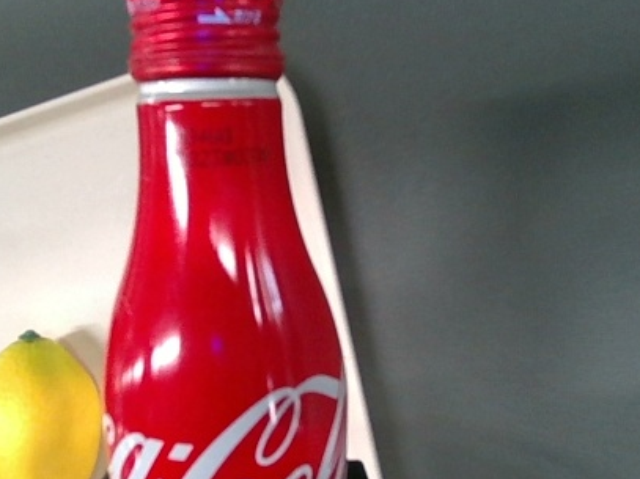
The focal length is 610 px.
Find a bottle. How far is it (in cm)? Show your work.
Pixel: (224, 379)
Edge pixels: (114, 313), (331, 313)
Span in the image = 331 - 114 = 217 px
Real span ≈ 4.2 cm
Distance = focal length · real span / span in the image = 610 · 4.2 / 217 = 11.8 cm
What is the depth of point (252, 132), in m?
0.108
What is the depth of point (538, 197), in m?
0.223
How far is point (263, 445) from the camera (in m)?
0.110
